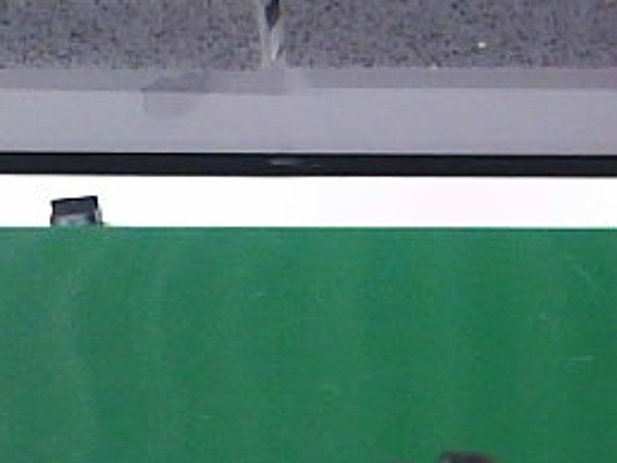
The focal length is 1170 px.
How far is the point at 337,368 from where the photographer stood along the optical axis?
0.311m

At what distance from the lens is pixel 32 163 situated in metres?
0.600

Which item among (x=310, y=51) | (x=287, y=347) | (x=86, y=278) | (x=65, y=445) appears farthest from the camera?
(x=310, y=51)

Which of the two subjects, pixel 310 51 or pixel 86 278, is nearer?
pixel 86 278

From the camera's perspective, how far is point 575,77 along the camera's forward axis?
1.714 ft

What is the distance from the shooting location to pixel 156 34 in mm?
536

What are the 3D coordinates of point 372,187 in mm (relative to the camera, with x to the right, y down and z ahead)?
(31, -21, 555)

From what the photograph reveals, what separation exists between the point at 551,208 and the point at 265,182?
139 millimetres

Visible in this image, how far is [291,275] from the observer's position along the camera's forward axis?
356 millimetres

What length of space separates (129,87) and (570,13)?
0.208 m

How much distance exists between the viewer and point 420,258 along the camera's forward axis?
35.7 centimetres

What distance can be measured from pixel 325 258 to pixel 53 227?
3.68 inches

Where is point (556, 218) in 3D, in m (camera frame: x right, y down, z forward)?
(0.110, -0.006, 0.515)

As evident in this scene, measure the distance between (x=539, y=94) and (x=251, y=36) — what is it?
13.4cm

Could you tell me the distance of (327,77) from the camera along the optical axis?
0.547 meters

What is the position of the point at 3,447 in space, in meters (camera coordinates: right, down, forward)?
(-0.074, 0.053, 0.297)

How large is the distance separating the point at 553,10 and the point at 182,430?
0.936 feet

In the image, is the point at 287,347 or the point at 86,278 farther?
the point at 86,278

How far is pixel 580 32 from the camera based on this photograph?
50.2cm

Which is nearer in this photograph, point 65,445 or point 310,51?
point 65,445

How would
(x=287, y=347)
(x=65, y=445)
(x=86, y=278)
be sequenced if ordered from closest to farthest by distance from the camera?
(x=65, y=445), (x=287, y=347), (x=86, y=278)

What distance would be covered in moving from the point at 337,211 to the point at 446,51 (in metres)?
0.088

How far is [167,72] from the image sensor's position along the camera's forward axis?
0.551 m
